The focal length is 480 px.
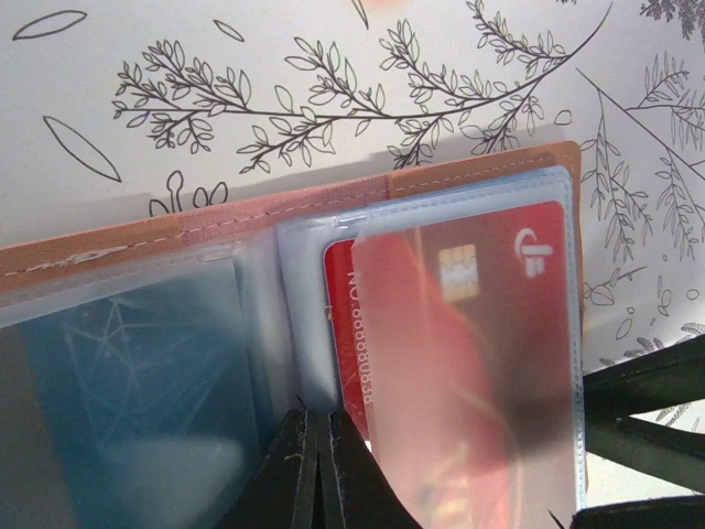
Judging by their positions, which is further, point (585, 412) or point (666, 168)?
point (666, 168)

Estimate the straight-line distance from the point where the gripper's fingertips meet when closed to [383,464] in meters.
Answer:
0.015

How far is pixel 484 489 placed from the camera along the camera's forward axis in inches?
4.31

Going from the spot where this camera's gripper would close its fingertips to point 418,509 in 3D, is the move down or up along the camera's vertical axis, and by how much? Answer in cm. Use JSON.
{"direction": "down", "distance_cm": 1.8}

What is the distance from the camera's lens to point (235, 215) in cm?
8.5

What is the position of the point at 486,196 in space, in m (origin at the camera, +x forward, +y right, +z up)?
(0.099, 0.027, 0.014)

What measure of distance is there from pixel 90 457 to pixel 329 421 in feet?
0.132

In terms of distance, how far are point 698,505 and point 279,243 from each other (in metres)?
0.082

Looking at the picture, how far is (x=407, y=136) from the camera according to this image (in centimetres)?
10.4

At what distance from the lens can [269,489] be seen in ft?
0.205

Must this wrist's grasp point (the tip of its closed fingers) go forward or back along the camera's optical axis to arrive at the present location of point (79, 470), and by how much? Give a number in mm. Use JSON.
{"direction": "back", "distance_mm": 30}

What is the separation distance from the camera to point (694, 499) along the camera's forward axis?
0.084 meters

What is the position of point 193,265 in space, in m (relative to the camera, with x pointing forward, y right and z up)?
(0.077, -0.026, 0.000)

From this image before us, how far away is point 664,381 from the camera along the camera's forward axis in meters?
0.116

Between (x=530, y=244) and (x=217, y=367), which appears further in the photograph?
(x=530, y=244)

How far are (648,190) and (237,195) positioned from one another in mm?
131

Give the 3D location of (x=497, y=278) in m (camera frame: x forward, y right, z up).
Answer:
(0.101, 0.030, -0.003)

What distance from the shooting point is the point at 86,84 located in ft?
0.232

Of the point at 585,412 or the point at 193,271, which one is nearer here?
the point at 193,271

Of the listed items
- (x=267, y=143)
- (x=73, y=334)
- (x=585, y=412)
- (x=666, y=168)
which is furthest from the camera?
(x=666, y=168)

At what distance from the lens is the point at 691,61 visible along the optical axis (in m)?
0.157

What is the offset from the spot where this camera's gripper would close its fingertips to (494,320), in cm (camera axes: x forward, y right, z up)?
(0.7, 3.6, 2.3)

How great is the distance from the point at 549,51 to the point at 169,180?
10.0cm

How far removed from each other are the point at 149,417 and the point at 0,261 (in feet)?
0.107

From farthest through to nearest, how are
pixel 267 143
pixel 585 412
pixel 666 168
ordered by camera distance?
pixel 666 168 > pixel 585 412 > pixel 267 143

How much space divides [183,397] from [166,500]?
0.055ft

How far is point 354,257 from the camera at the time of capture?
0.289 ft
